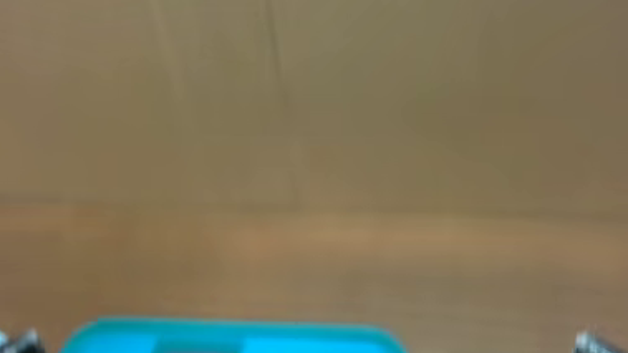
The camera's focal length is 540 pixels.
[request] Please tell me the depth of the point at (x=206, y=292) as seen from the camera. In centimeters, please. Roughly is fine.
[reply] Around 72 cm
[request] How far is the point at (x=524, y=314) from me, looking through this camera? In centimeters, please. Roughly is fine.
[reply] Around 63 cm
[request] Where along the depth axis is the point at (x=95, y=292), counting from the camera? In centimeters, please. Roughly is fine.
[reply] Around 74 cm
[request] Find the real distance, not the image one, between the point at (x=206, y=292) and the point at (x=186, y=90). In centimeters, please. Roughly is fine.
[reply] Around 27 cm
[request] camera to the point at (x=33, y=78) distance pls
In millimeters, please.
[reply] Around 726 mm
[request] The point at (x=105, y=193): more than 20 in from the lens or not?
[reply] Yes
